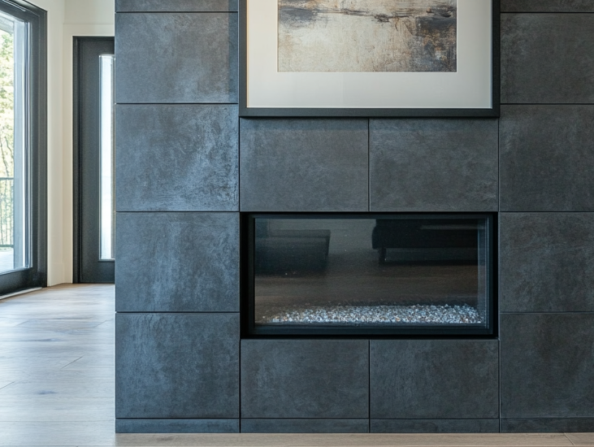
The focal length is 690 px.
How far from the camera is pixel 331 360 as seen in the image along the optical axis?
2.34 m

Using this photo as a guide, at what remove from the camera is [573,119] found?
2.19m

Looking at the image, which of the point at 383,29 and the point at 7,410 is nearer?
the point at 383,29

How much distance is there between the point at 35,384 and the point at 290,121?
1.64 meters

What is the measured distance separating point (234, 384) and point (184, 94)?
0.98 metres

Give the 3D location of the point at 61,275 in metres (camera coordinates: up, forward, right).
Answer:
(-0.41, 6.04, -1.94)

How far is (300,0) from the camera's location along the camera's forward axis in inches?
88.7

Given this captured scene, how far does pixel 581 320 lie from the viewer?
2.24 metres

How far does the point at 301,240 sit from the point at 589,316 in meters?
1.00

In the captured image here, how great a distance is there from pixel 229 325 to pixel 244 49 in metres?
0.92

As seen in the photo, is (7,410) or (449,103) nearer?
(449,103)

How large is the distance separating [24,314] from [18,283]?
3.73 feet

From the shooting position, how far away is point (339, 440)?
2.28m

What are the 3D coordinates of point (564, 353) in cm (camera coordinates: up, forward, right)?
(-43, 225, 89)

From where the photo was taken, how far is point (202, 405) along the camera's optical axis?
94.4 inches

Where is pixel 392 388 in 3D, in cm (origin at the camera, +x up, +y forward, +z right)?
(-54, 232, 32)

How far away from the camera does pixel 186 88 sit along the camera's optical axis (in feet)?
7.63

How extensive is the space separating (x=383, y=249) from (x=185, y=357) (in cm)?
75

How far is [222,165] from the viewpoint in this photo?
7.66ft

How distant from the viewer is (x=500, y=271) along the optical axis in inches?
88.8
